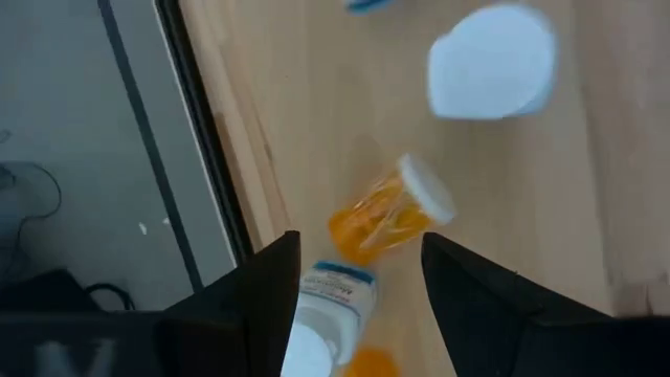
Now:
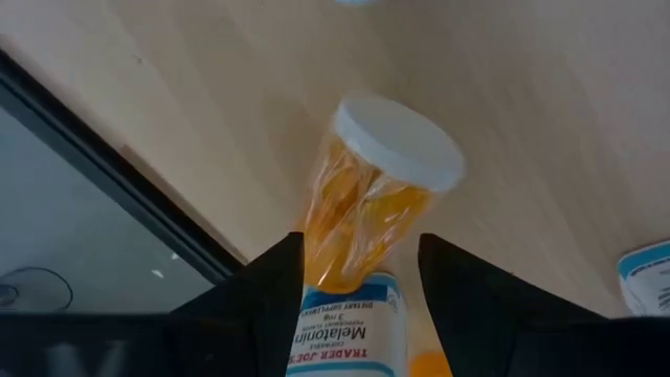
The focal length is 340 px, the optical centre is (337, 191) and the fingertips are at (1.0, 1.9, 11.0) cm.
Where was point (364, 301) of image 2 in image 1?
[357, 279]
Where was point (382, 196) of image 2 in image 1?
[406, 213]
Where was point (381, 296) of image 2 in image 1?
[368, 282]
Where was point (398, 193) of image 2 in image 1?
[416, 212]
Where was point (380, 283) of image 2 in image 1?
[368, 274]
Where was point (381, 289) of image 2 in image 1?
[368, 278]
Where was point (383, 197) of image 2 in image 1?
[406, 214]
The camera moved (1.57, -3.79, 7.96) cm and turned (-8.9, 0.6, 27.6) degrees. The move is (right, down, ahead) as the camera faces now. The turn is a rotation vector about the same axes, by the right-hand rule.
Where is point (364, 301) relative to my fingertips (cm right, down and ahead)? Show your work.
Same point in image 1: (357, 279)
Lens distortion: small
Corrected for the turn = (357, 279) rotated by (8.9, -0.6, -27.6) degrees = (378, 209)
Disparity in y = 209 - 301 = -92 px
Pixels from centre = 209 - 191 = 18 px
Depth = (focal length × move down - pixels from centre × move ahead) / disparity = (340 × (-3.79) - 18 × 7.96) / (-92) = (-1288.6 - 143.28) / (-92) = -1431.88 / (-92) = 15.6 cm
Right of the camera = (x - centre x) × depth / focal length = (364 - 337) × 15.6 / 340 = 1.2 cm
Down from the camera = (y - centre y) × depth / focal length = (301 - 191) × 15.6 / 340 = 5.0 cm
Offset = (right, down, depth) - fingertips = (1.2, 5.0, 15.6) - (1.0, 1.9, 11.0) = (0.2, 3.1, 4.6) cm
Between the fingers? no
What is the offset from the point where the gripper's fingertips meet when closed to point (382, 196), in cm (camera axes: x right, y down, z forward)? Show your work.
Same point in image 1: (406, 213)
Lens distortion: small
Corrected for the turn = (406, 213) rotated by (8.9, -0.6, -27.6) degrees = (393, 128)
Disparity in y = 128 - 196 = -68 px
Pixels from centre = 128 - 191 = -63 px
Depth = (focal length × move down - pixels from centre × move ahead) / disparity = (340 × (-3.79) - (-63) × 7.96) / (-68) = (-1288.6 - (-501.48)) / (-68) = -787.12 / (-68) = 11.6 cm
Right of the camera = (x - centre x) × depth / focal length = (382 - 337) × 11.6 / 340 = 1.5 cm
Down from the camera = (y - centre y) × depth / focal length = (196 - 191) × 11.6 / 340 = 0.2 cm
Offset = (right, down, depth) - fingertips = (1.5, 0.2, 11.6) - (1.0, 1.9, 11.0) = (0.5, -1.7, 0.6) cm
Between the fingers? maybe
